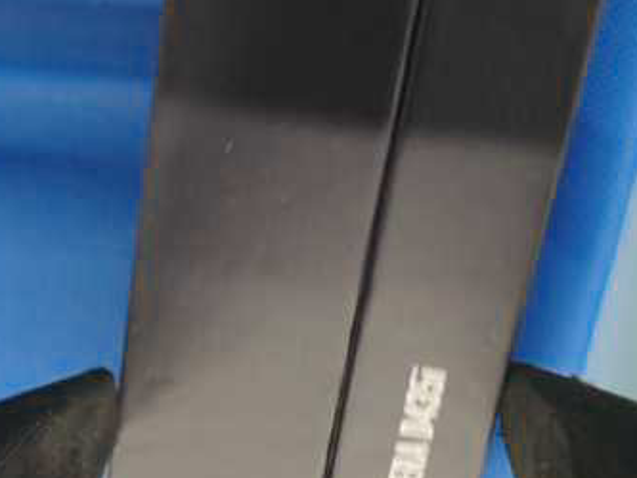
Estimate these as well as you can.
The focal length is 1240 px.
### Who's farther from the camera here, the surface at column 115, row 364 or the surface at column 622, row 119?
the surface at column 115, row 364

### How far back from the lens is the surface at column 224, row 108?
15.8 cm

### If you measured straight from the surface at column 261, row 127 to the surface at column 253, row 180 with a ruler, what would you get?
0.7 cm

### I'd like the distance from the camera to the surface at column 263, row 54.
15.5 cm

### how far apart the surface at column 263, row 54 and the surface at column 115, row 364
13.7 cm

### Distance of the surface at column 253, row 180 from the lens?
16.1 cm

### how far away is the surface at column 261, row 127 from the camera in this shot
15.9 cm

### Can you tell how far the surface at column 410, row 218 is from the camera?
16.2 cm

